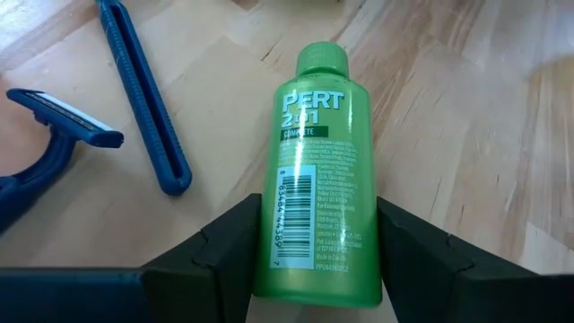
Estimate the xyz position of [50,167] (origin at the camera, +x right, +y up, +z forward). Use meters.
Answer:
(-0.070, -0.001, 0.084)

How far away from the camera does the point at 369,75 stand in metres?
0.14

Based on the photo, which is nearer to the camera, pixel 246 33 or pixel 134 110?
pixel 134 110

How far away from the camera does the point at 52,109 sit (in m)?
0.09

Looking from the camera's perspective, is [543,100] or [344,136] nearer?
[344,136]

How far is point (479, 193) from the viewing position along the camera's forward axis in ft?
0.44

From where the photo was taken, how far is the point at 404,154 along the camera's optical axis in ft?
0.42

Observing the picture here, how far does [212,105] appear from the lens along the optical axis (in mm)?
110

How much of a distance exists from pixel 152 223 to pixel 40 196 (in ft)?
0.10

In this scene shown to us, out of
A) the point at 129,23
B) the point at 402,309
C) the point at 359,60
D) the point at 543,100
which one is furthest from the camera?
the point at 543,100

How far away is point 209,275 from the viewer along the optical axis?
0.06 metres

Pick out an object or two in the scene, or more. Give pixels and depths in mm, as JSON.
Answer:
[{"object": "green Pert bottle", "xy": [318, 170], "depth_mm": 87}]

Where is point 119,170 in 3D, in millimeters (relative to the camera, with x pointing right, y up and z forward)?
(-53, -2, 91)

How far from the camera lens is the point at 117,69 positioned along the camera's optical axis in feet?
0.33

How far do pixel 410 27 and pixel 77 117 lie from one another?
6.47 inches

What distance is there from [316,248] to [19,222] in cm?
8.2

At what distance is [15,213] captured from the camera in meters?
0.08

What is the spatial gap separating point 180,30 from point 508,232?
0.17 m
